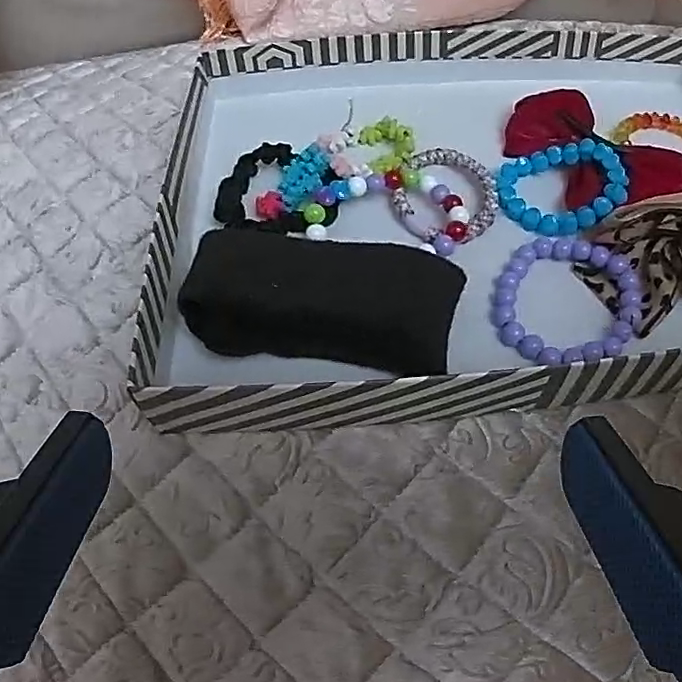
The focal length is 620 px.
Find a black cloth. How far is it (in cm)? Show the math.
Pixel: (357, 303)
Edge pixels: (182, 285), (453, 316)
Size in pixels = √((453 - 182)² + (316 - 285)²) = 273 px
True size ≈ 10.5 cm
Distance from the camera = focal length · true size / size in pixels = 620 · 10.5 / 273 = 23.8 cm
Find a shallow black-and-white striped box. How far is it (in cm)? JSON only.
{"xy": [180, 407], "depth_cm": 21.0}
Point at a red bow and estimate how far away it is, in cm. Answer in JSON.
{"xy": [546, 118], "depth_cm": 31.5}
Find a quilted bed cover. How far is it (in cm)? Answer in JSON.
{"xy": [291, 628], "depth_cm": 17.7}
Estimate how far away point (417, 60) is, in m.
0.357
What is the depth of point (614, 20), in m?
0.429
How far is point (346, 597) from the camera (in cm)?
18.4
